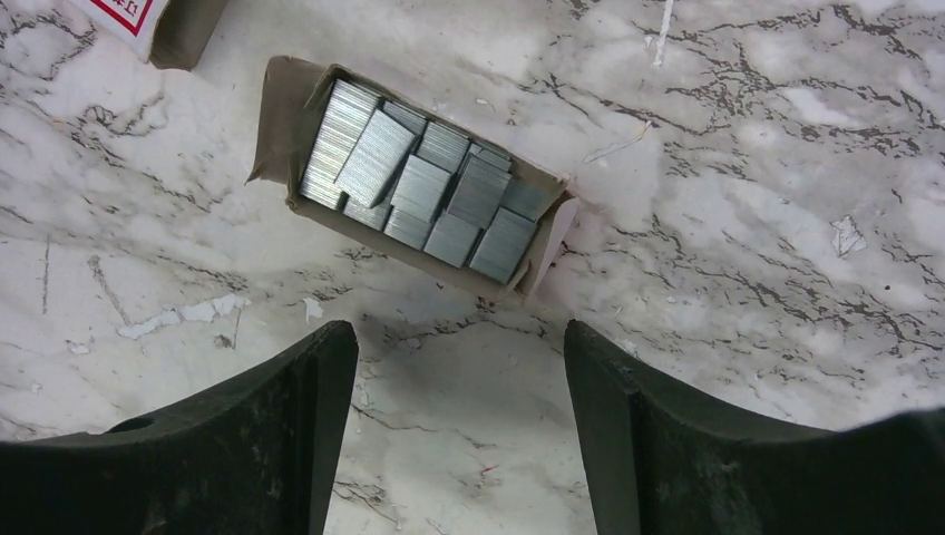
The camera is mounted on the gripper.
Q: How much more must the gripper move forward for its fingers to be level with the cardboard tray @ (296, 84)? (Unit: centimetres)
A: around 4.5 cm
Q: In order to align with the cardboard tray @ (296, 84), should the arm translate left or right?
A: left
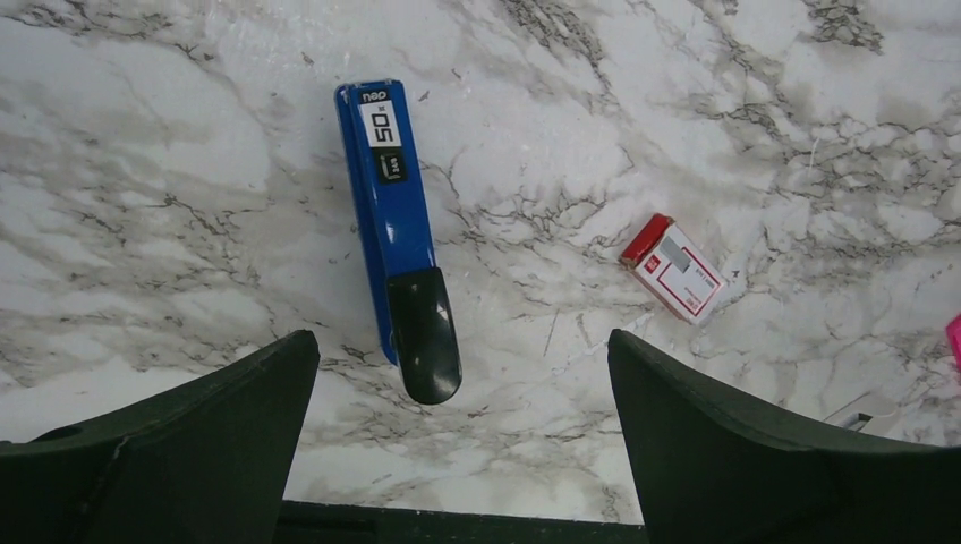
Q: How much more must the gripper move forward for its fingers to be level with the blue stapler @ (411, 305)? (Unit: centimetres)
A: around 4.7 cm
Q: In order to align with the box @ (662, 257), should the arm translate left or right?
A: right
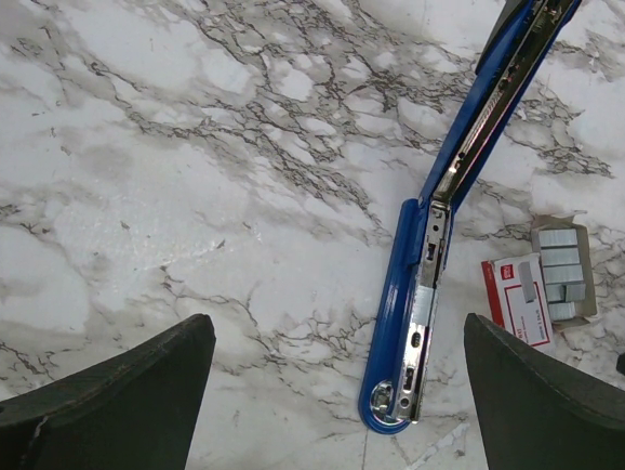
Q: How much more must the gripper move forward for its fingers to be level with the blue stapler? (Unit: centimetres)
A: around 7.2 cm
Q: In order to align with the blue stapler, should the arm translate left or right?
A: right
